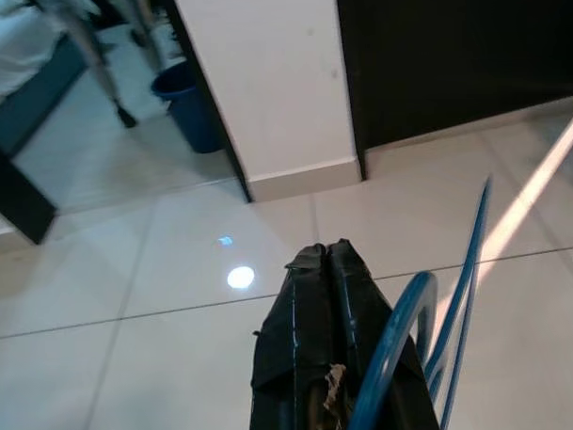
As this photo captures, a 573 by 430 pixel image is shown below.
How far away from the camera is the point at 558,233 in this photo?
33.05 inches

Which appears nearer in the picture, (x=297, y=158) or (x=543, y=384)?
(x=543, y=384)

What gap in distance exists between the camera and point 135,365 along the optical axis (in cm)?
85.9

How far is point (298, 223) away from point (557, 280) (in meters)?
0.60

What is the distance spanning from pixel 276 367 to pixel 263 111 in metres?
0.92

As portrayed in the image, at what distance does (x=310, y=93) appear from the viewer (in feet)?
2.96

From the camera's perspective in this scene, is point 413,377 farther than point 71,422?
No

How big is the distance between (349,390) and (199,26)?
87.1 centimetres

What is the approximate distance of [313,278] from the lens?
8.0 cm

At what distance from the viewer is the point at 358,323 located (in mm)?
68

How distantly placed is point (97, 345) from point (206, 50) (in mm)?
746

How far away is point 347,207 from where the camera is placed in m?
1.03

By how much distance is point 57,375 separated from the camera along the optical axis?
0.88 meters

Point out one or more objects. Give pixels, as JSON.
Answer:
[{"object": "thin blue hanger", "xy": [401, 336]}]

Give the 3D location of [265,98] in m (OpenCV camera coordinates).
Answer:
(-0.050, -0.283, 0.909)

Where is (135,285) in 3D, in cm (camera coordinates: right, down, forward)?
(-40.9, 19.0, 101.3)

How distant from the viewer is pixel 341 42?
825 millimetres
